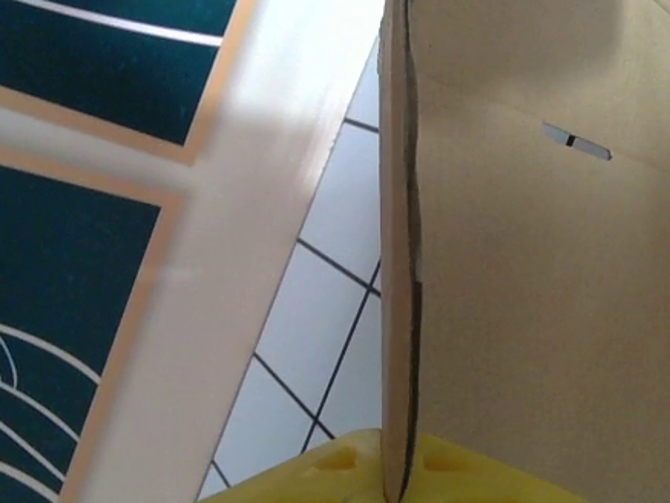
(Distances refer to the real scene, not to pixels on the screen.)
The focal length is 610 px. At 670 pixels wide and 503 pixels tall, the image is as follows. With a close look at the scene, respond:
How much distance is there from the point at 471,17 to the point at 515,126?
0.030 metres

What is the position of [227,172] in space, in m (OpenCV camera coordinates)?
(-0.075, -0.056, 0.431)

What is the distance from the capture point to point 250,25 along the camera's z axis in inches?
15.86

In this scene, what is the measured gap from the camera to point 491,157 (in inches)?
5.80

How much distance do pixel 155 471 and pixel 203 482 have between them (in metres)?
0.046

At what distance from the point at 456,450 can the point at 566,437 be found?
0.092 m

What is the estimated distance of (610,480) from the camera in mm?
171

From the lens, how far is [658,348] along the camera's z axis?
0.622 ft

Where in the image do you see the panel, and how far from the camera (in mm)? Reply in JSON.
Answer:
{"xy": [546, 330], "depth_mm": 156}

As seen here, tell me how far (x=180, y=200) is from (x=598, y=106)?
0.307 m

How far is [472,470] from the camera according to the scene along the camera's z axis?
0.076m

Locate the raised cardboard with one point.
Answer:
(399,223)

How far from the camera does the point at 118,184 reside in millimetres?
395

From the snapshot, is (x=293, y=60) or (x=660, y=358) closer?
(x=660, y=358)

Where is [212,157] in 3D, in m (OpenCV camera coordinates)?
(-0.083, -0.065, 0.421)

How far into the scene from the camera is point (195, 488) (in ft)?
1.690

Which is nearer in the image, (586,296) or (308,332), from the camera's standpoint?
(586,296)

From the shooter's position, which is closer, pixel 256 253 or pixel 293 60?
pixel 293 60

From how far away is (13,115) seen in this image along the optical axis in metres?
0.351
